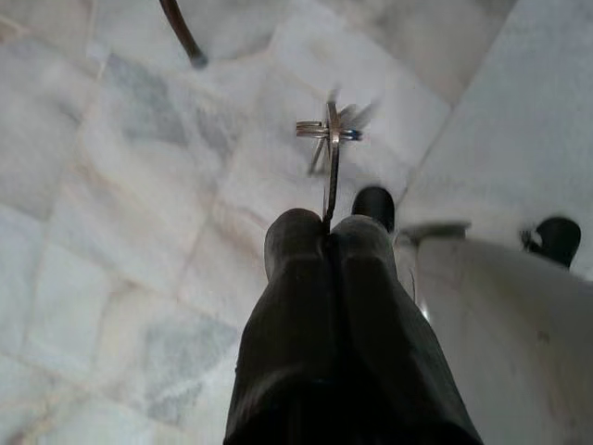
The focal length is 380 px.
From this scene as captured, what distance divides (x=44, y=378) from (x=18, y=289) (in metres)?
0.18

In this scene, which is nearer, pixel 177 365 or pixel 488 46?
pixel 488 46

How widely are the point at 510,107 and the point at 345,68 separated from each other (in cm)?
26.3

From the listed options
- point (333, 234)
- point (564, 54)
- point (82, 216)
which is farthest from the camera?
point (82, 216)

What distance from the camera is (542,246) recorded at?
59.1 cm

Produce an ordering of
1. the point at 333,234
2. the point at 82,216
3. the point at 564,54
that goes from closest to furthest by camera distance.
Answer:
the point at 333,234, the point at 564,54, the point at 82,216

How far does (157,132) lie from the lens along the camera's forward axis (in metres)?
0.65

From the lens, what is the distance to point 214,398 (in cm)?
70.5

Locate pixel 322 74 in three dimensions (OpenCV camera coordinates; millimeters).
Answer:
(41, -236, 599)

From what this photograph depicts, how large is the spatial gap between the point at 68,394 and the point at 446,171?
0.82 meters

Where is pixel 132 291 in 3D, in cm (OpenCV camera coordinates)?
(-30.4, 12.8, 69.2)

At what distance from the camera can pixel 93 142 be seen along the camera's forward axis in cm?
65.8

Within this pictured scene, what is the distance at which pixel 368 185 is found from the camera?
62.5 centimetres

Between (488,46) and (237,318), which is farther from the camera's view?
(237,318)

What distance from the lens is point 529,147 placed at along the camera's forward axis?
580mm

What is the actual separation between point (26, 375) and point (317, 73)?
2.599 feet

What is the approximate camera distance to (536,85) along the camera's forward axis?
0.57 meters

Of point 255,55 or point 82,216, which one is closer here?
point 255,55

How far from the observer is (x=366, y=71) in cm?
59.2

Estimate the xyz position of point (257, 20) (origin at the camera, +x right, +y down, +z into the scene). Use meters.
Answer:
(-0.064, -0.320, 0.595)

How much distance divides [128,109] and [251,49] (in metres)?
0.23

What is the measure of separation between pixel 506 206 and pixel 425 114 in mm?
198

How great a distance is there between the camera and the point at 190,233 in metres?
0.67
